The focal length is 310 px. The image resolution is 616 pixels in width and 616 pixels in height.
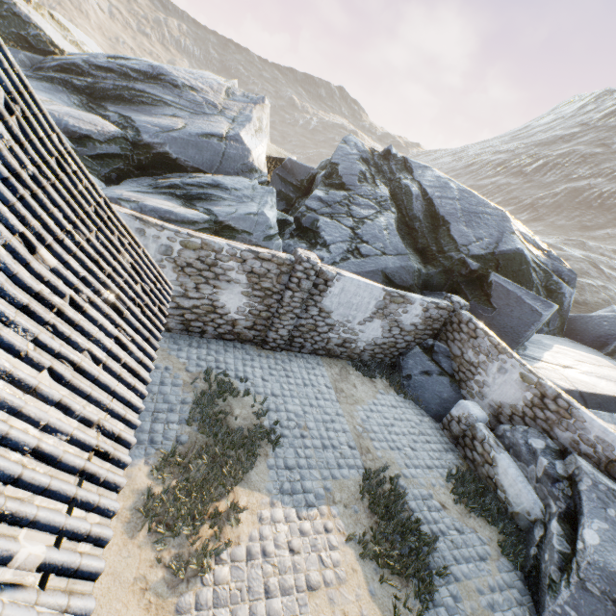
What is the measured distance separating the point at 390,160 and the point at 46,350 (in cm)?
1842

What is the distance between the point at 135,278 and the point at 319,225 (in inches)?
410

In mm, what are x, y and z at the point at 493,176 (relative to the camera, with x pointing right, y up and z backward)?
(46508, 32979, -77312)

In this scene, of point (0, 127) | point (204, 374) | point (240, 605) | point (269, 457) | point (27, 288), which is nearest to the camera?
point (27, 288)

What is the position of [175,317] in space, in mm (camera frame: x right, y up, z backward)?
(-3612, -250, -8406)

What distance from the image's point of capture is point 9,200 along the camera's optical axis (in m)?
2.62

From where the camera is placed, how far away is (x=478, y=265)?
41.1 ft

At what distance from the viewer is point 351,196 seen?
1494 centimetres

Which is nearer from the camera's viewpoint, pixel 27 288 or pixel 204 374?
pixel 27 288

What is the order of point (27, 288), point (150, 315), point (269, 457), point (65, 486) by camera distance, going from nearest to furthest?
point (65, 486) < point (27, 288) < point (150, 315) < point (269, 457)

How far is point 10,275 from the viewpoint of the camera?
2400 mm

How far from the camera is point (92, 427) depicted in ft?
8.13

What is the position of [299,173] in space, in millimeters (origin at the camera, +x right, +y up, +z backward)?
(-487, 7997, -18344)

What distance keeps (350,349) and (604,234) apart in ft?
230

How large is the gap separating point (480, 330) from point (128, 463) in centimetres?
1021

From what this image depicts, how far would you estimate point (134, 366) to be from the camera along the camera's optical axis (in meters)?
3.22

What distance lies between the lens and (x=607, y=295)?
27.1 metres

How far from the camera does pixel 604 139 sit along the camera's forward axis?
71312 millimetres

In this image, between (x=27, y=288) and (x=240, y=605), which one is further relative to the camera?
(x=240, y=605)

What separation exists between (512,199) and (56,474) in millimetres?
85443

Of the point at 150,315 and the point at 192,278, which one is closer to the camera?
the point at 150,315

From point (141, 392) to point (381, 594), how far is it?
17.5 ft

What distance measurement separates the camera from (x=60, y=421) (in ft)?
7.30
